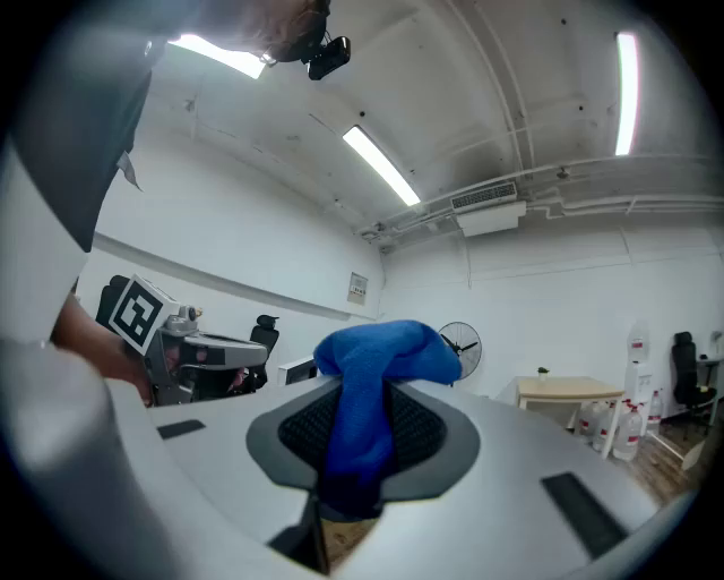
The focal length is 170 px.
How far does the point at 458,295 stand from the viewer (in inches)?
98.98

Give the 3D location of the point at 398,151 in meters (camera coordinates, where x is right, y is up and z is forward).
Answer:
(0.438, 1.823, 1.863)

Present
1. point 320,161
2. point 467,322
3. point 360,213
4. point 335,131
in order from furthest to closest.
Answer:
point 360,213 → point 467,322 → point 320,161 → point 335,131

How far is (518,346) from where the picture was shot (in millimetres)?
1747

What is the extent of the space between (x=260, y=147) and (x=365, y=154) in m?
1.33

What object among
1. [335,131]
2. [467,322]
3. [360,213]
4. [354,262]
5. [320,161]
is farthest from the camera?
[354,262]

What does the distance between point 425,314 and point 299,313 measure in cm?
205.1

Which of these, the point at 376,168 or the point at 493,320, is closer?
the point at 376,168

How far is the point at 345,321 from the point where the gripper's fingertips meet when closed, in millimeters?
2977

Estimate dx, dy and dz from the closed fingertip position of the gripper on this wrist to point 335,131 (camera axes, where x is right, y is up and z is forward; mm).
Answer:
(-346, 1914, 1467)

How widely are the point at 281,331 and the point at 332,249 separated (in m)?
1.52

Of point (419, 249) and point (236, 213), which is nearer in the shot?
point (236, 213)

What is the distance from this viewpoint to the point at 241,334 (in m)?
1.84

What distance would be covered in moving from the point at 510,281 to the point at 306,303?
305.2 cm

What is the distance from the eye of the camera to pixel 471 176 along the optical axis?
1963 millimetres

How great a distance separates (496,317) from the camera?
205.5 cm

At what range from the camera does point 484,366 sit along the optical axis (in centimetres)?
196.9

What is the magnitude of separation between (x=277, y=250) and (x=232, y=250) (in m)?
0.59

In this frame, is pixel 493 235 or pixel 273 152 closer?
pixel 273 152

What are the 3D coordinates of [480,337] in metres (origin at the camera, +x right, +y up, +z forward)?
(1.642, -0.673, 2.133)

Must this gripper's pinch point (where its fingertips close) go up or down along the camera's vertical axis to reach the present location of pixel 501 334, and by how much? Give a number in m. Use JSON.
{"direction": "down", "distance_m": 0.561}

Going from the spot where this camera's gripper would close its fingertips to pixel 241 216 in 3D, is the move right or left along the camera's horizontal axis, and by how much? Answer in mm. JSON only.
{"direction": "left", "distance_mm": 1565}

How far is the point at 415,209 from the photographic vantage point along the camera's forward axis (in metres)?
2.58

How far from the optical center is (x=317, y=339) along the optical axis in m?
2.61

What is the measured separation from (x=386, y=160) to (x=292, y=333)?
2479 millimetres

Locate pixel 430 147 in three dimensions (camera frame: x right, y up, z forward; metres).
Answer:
(0.831, 1.817, 1.735)

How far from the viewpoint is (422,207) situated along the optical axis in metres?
2.53
